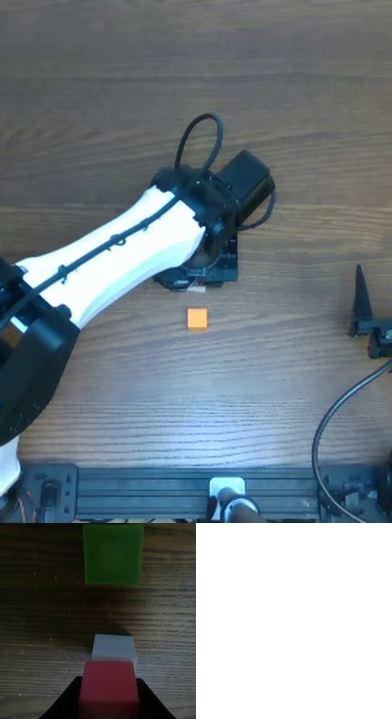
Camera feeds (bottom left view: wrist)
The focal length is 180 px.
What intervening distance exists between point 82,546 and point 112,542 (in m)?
0.028

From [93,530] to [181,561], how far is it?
0.185ft

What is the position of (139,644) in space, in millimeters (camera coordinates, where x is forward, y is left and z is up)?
(126, -29, -17)

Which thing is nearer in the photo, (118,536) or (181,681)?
(118,536)

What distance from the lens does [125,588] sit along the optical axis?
112mm

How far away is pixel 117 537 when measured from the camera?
0.264 ft

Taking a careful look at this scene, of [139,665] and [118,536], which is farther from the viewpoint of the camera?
[139,665]

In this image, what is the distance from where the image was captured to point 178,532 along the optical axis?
98mm

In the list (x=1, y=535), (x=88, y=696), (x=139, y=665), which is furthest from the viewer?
(x=139, y=665)

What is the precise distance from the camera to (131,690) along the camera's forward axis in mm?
78

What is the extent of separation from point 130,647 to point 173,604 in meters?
0.039

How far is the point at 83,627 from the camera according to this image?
123 mm

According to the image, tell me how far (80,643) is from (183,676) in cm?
8.1

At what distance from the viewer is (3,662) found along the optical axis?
13.7 cm

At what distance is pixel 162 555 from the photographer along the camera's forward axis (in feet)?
0.339

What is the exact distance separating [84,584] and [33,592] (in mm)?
32

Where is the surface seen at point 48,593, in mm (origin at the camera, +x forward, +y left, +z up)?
(116, 31, 17)

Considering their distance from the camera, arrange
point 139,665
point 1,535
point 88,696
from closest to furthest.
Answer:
point 88,696 < point 1,535 < point 139,665

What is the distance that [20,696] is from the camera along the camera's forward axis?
0.149 m

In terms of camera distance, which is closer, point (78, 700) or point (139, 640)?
point (78, 700)

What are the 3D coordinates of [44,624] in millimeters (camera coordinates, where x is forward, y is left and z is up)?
(124, 35, -2)

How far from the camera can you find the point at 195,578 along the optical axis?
10.7cm
